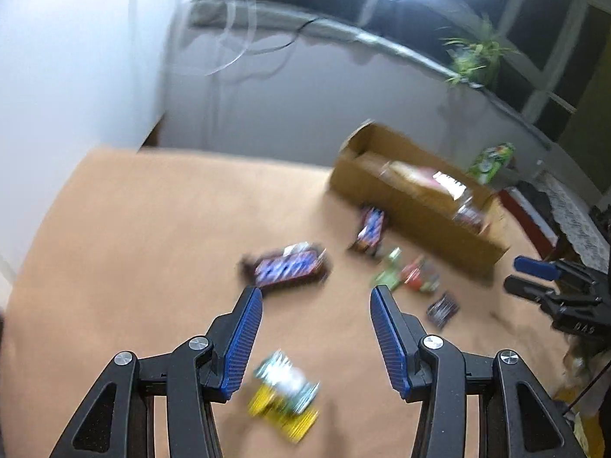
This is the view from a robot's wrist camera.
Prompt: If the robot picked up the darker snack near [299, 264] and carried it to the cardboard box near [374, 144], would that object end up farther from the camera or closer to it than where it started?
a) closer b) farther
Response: b

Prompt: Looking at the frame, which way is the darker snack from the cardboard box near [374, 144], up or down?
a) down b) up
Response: a

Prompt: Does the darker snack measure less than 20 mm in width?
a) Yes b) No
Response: b

